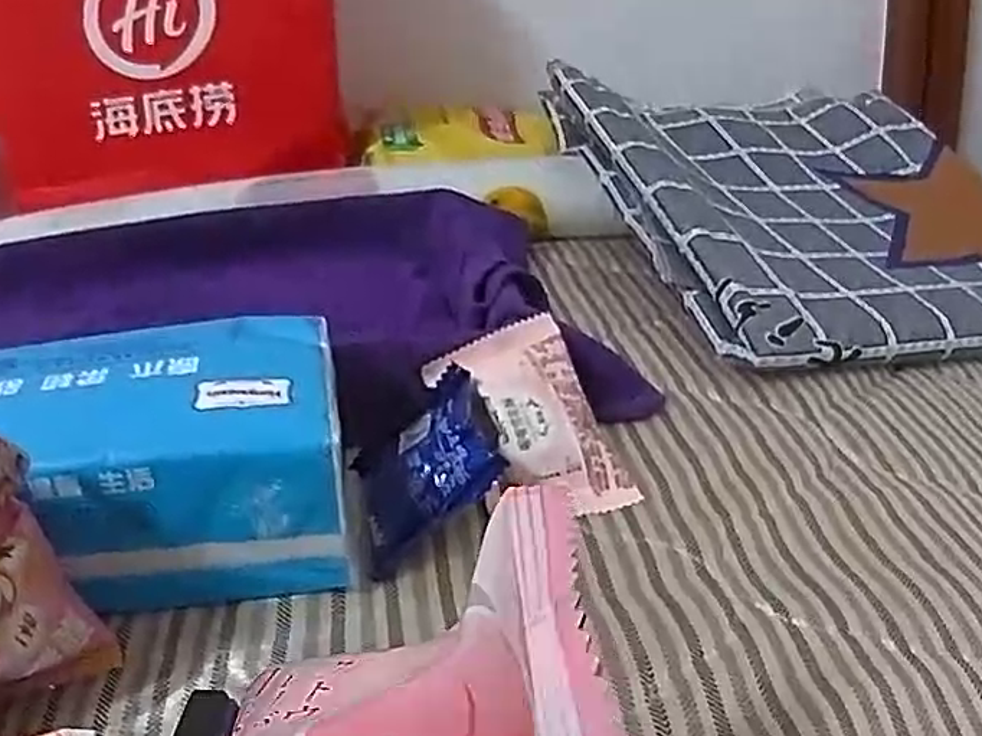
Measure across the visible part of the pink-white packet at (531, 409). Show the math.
Actual size ≈ 7.1 cm
Edge pixels: (494, 333), (583, 514)
Size in pixels = √((583 - 494)² + (514 - 333)²) = 202 px
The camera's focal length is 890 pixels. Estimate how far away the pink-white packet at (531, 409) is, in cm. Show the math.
Distance = focal length × actual size / size in pixels = 890 × 7.1 / 202 = 31.3 cm
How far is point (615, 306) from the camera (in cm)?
42.8
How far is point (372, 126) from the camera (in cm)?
57.1
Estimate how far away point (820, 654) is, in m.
0.22
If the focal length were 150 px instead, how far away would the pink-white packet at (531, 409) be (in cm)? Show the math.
Distance = focal length × actual size / size in pixels = 150 × 7.1 / 202 = 5.3 cm
